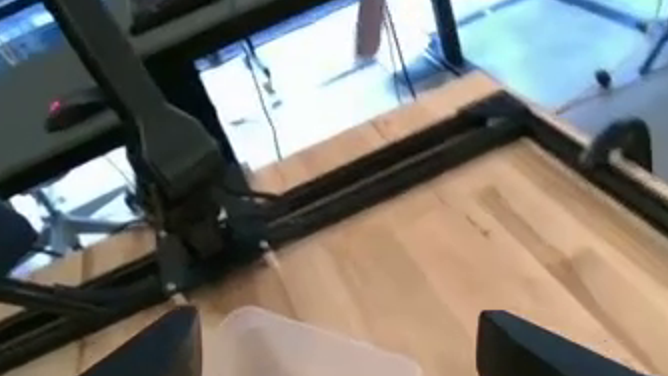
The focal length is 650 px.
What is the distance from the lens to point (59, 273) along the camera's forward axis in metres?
0.793

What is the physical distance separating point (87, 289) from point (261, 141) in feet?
6.834

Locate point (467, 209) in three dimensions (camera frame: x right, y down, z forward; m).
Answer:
(0.133, 0.022, 0.664)

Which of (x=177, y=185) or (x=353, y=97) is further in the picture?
(x=353, y=97)

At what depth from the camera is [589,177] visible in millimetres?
639

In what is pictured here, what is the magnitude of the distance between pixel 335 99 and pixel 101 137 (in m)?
1.938

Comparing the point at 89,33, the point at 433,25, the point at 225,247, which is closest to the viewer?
the point at 89,33

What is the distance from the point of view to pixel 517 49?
2.840 meters

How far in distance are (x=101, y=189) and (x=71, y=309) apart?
2038 millimetres

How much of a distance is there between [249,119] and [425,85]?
2.616ft

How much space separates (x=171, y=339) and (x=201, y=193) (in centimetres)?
58.2

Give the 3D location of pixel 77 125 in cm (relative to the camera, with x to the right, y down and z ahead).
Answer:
(-41.7, -10.2, 102.9)

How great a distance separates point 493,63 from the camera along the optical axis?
2.804 metres

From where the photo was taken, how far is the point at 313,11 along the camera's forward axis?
103.9cm

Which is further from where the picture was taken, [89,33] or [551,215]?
[551,215]

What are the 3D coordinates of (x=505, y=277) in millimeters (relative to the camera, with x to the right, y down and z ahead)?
(148, 78, 570)

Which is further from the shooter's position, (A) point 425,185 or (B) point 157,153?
(A) point 425,185

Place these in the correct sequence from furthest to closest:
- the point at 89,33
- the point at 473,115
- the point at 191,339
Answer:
the point at 473,115 → the point at 89,33 → the point at 191,339

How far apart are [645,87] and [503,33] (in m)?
0.836

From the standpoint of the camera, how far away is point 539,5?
10.316ft

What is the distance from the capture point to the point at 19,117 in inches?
45.86

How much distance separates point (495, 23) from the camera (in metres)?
3.133

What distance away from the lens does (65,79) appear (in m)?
1.251
